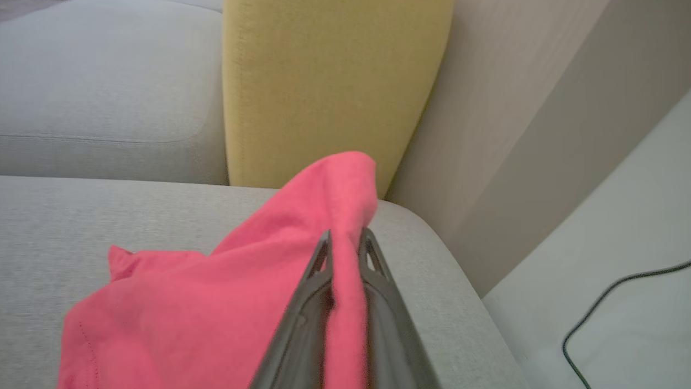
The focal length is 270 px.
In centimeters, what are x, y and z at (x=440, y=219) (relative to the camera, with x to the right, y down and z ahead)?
(15.1, 4.1, 43.0)

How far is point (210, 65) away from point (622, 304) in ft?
3.093

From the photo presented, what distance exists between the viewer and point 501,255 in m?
0.502

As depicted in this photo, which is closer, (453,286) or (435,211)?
(453,286)

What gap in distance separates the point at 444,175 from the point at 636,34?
0.248 metres

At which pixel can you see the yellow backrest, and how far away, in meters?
(333, 77), 0.375 meters

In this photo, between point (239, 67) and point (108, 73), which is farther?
point (108, 73)

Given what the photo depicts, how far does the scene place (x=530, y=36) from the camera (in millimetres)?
310

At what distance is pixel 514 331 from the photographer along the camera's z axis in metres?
0.529

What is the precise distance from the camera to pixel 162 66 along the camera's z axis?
59.2 centimetres

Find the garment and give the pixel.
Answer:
[211,283]

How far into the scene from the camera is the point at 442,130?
1.422 ft

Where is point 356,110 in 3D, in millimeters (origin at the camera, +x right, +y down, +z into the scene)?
(17, -123, 412)

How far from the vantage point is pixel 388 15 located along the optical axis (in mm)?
346

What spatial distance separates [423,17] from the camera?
359 mm

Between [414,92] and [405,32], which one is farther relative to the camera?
[414,92]

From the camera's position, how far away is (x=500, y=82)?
1.127 ft

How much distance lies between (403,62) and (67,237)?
0.416 meters

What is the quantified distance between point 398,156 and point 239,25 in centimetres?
30.8
